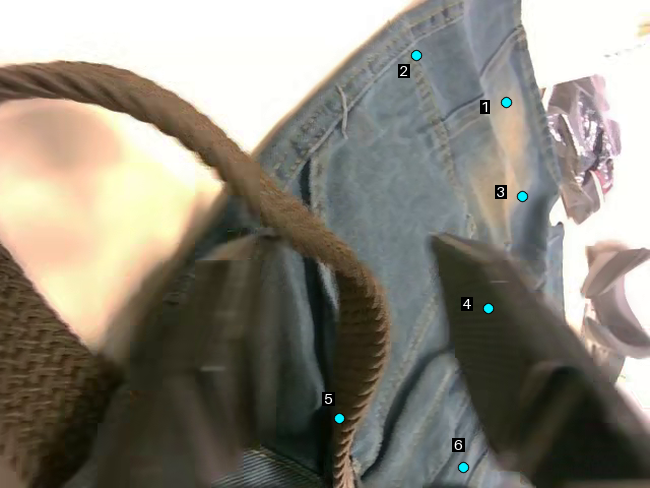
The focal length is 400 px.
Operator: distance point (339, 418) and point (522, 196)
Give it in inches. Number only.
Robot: 10.6
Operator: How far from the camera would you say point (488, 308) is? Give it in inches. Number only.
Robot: 2.8
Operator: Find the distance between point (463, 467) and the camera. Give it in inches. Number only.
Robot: 11.3
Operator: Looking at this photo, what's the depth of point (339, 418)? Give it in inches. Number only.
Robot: 6.2
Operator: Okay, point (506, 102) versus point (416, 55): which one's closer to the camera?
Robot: point (416, 55)
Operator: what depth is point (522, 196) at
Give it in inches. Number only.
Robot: 13.4
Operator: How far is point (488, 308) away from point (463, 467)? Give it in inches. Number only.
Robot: 10.7
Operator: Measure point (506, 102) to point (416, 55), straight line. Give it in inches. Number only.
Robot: 4.8
